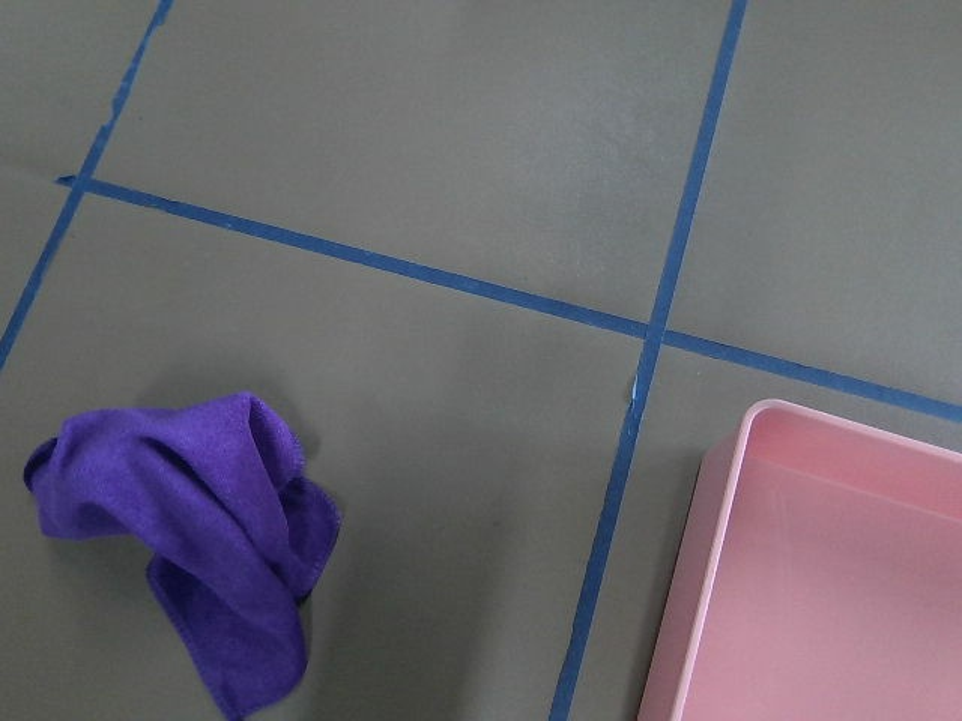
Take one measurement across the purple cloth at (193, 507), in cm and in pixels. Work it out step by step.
True size ≈ 15.7 cm
Endpoints: (98, 411), (301, 617)
Size in the image = √((301 − 98)² + (617 − 411)²) = 289 px
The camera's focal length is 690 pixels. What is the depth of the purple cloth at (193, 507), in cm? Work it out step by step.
Distance from the camera = focal length × true size / size in the image = 690 × 15.7 / 289 = 37.5 cm
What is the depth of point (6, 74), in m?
0.507
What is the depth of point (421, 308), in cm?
44.7
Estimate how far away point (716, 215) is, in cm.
45.1
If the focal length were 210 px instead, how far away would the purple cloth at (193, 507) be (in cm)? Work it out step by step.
Distance from the camera = focal length × true size / size in the image = 210 × 15.7 / 289 = 11.4 cm
